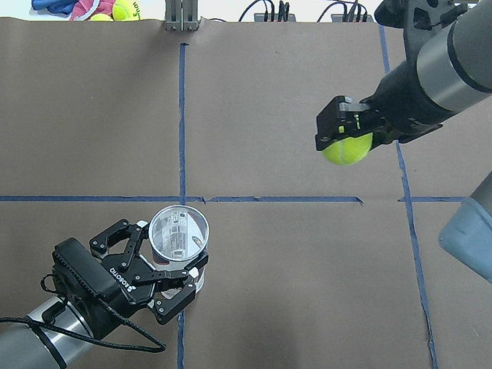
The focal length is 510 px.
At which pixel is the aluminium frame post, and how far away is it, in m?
(180, 13), 0.991 m
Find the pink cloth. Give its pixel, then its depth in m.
(106, 5), 1.154 m
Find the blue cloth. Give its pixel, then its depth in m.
(57, 6), 1.178 m
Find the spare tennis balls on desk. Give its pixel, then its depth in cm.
(124, 9), 111.3 cm
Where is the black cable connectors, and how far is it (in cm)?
(281, 13), 111.5 cm
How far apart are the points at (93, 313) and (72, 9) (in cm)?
90.7
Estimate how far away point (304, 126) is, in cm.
94.9
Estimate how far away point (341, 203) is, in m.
0.897
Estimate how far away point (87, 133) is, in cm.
94.2
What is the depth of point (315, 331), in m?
0.819
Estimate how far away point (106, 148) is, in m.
0.932
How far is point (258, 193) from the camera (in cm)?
89.9
